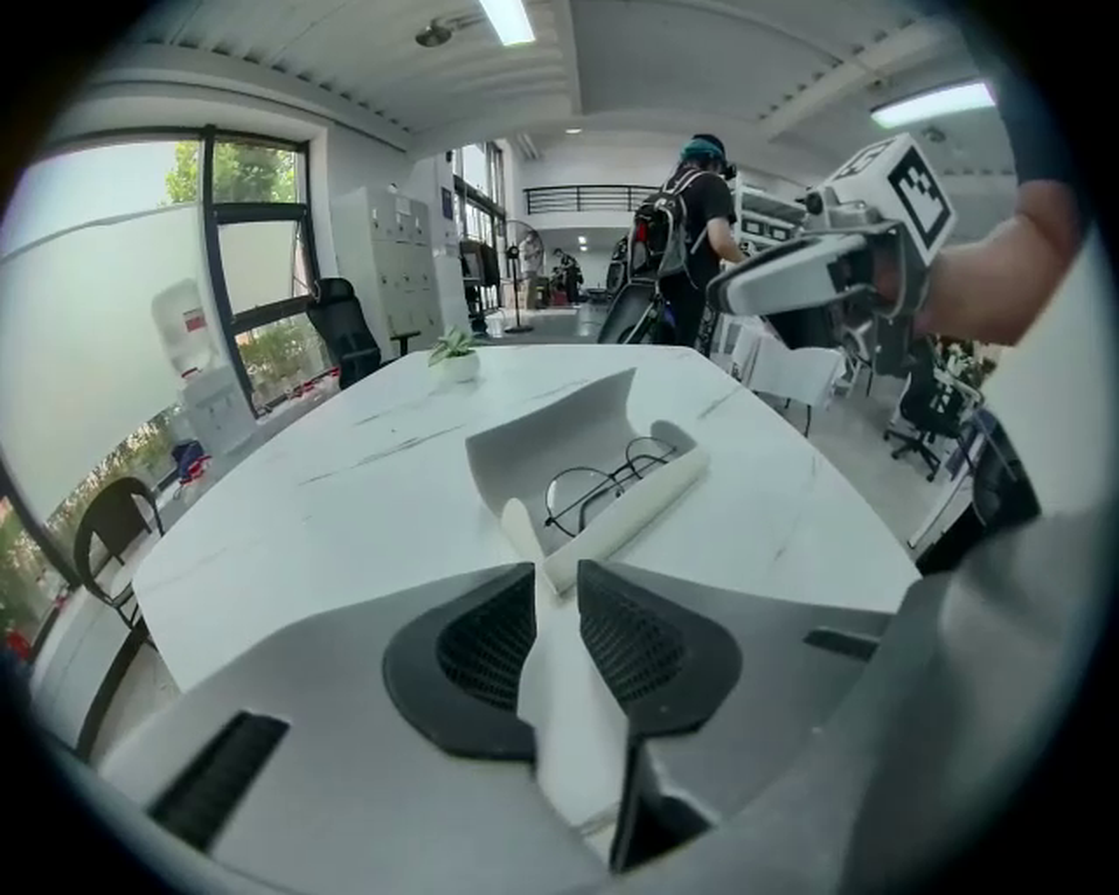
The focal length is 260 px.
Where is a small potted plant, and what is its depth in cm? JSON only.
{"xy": [451, 359], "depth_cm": 38.8}
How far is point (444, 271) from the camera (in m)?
2.46
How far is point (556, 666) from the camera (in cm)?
9.4
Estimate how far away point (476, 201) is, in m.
3.71
